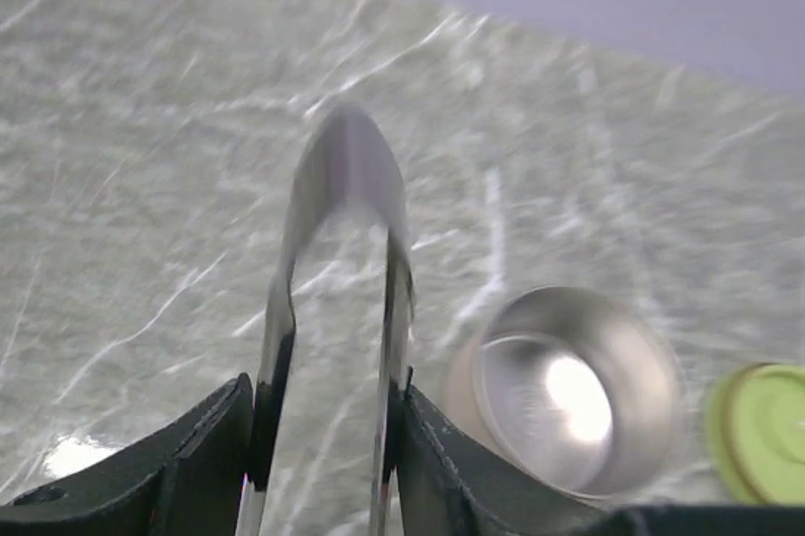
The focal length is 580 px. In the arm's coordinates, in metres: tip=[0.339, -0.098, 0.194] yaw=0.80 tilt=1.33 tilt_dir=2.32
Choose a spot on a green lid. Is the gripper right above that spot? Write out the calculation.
Green lid: pixel (761, 413)
Going straight down, the gripper lands at: (270, 498)
Offset right in the image ≈ 0.313 m
Offset up in the image ≈ 0.063 m
Image right, in the arm's axes = (cos(yaw), sin(yaw)) = (cos(0.80), sin(0.80)) = (0.697, 0.717)
Image up, in the arm's axes = (-sin(yaw), cos(yaw)) = (-0.717, 0.697)
Move = offset right · image right + offset up · image up = 0.313 · (0.697, 0.717) + 0.063 · (-0.717, 0.697) = (0.173, 0.268) m
Target = tip + move = (0.339, -0.098) + (0.173, 0.268) = (0.512, 0.170) m
Distance to move = √(0.173² + 0.268²) = 0.319 m
Lined up (within 0.02 m)? 0.319 ≥ 0.02, so no
